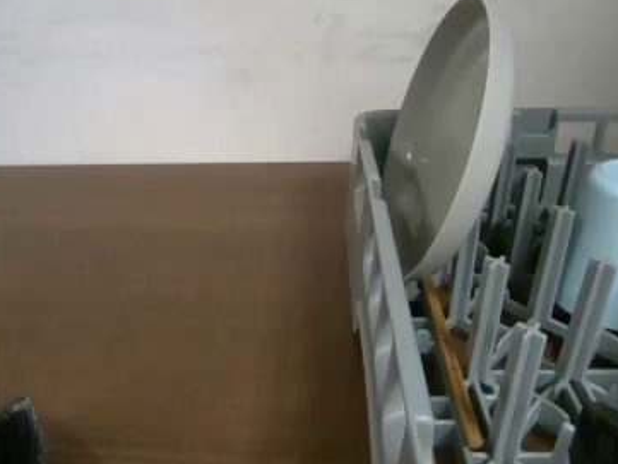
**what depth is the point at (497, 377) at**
31.0 centimetres.

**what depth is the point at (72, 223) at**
51.8 centimetres.

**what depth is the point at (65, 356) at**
36.0 centimetres.

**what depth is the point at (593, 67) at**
56.6 centimetres.

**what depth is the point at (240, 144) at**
62.0 centimetres.

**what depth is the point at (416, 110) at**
43.1 centimetres.

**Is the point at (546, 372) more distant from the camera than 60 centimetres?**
No.

